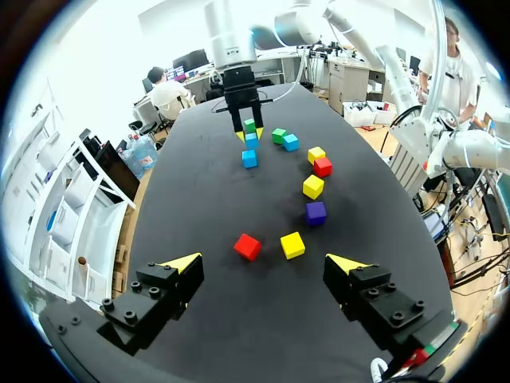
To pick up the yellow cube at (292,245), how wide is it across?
Close to 32 millimeters.
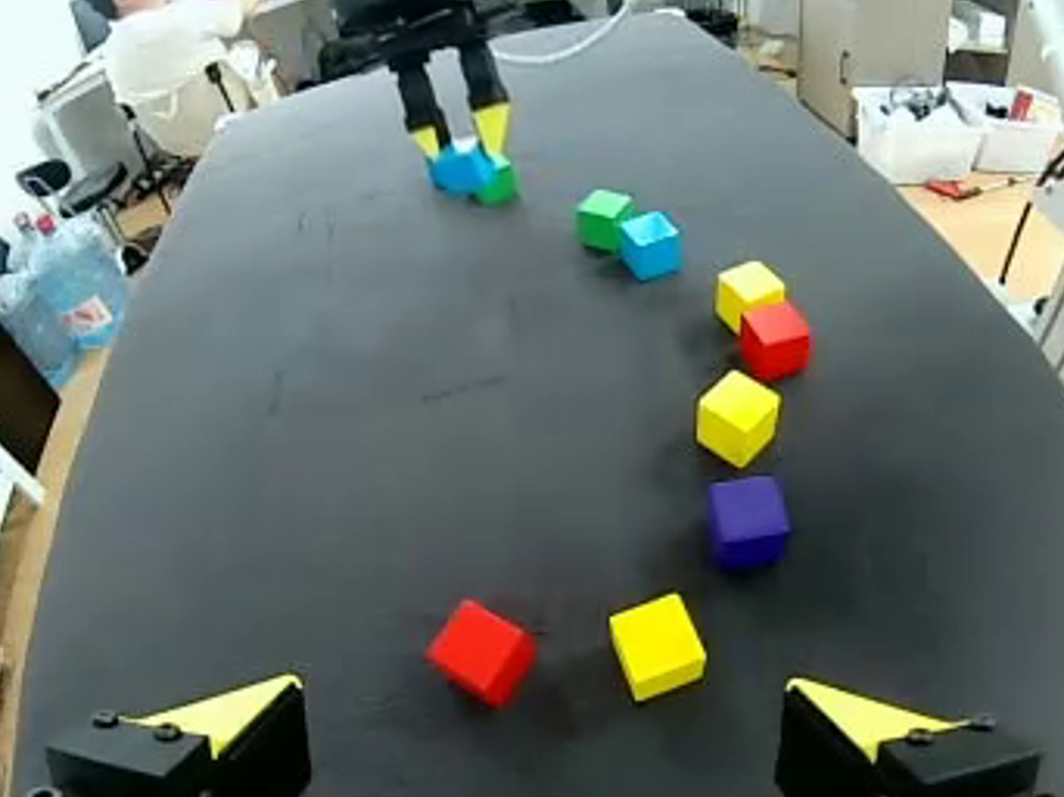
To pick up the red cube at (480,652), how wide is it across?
Close to 37 millimeters.
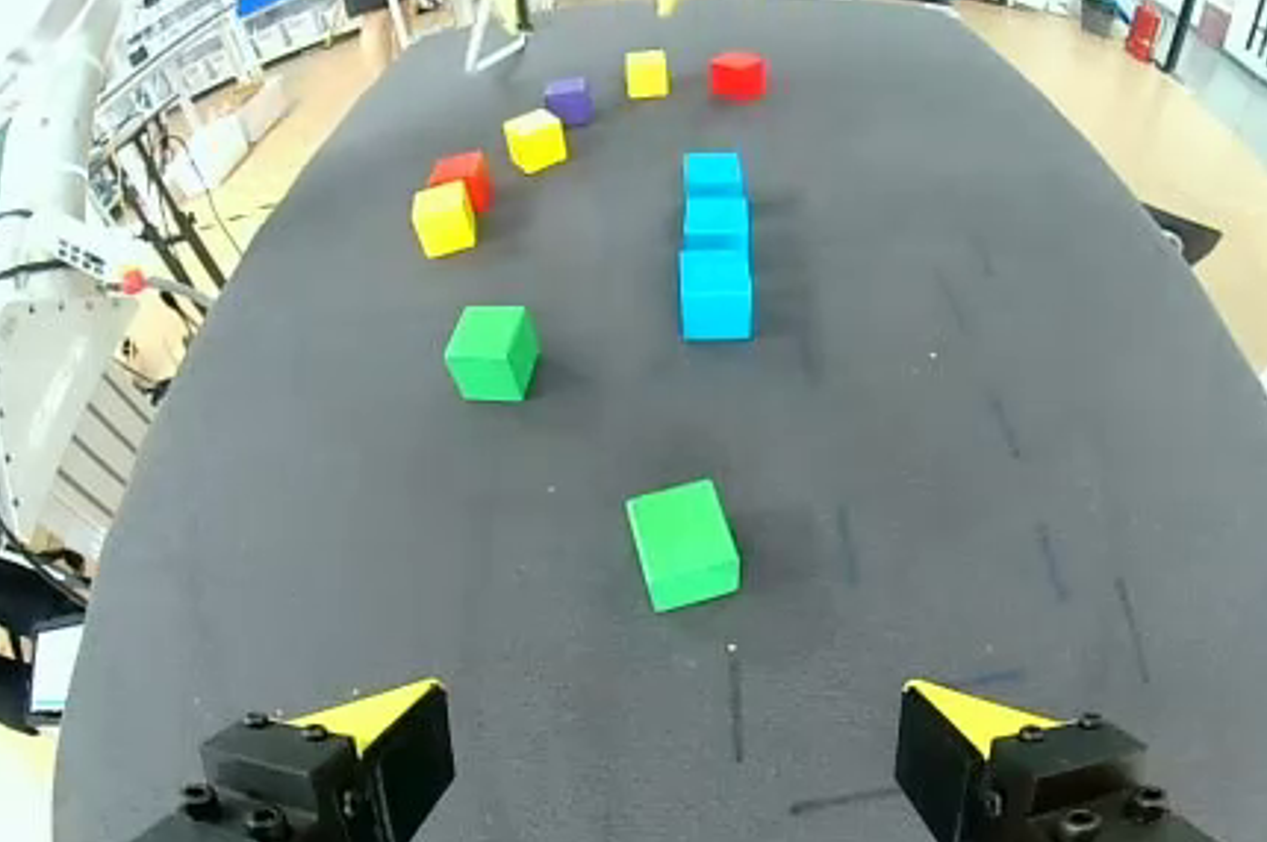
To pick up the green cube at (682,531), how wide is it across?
Close to 29 millimeters.
